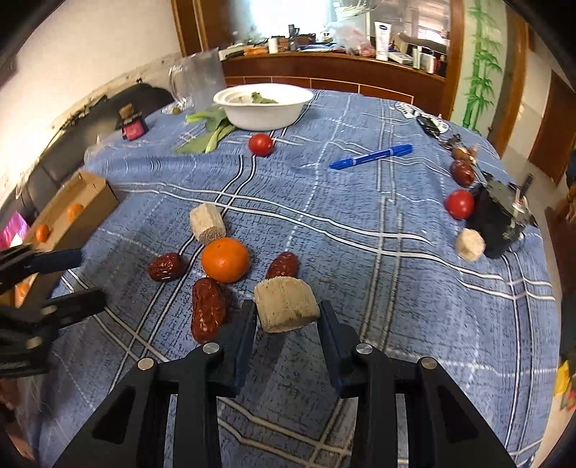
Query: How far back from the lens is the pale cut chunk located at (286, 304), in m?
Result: Around 0.101 meters.
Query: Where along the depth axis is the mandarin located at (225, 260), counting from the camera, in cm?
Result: 14.0 centimeters, roughly.
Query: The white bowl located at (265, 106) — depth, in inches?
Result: Somewhere near 9.6 inches.
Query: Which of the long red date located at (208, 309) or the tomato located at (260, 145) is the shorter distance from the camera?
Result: Going with the long red date.
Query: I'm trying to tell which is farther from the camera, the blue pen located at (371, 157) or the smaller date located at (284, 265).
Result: The blue pen is the farther one.
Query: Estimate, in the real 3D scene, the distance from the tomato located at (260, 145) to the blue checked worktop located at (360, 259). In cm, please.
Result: Estimated: 17.7 centimeters.
